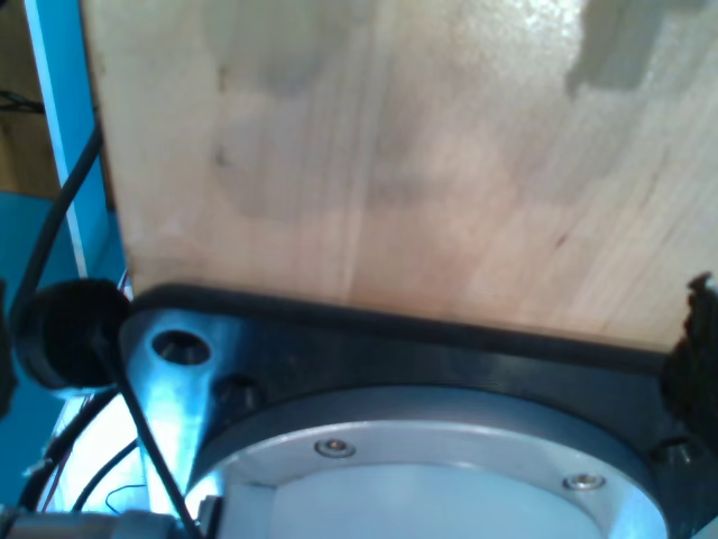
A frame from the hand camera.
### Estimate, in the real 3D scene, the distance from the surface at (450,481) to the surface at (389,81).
0.082 meters

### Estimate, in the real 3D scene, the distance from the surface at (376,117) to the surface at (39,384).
0.092 meters

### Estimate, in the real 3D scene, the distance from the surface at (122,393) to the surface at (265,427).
0.031 meters

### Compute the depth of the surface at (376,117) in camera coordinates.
About 0.104 meters from the camera.

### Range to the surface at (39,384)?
It's about 0.143 meters away.

